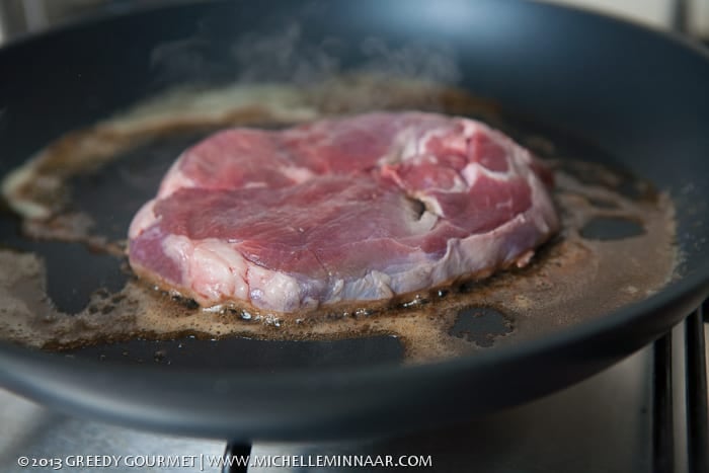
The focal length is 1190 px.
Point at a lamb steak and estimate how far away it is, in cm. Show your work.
Location: (341, 213)
Edge pixels: (129, 234), (551, 182)
Span in the image = sqrt((551 - 129)^2 + (234 - 182)^2) = 425 px
Actual span: about 15.5 cm
Depth = focal length * actual span / span in the image = 1190 * 15.5 / 425 = 43.4 cm
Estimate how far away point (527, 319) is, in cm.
41.1
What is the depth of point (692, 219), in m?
0.45
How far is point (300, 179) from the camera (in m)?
0.46
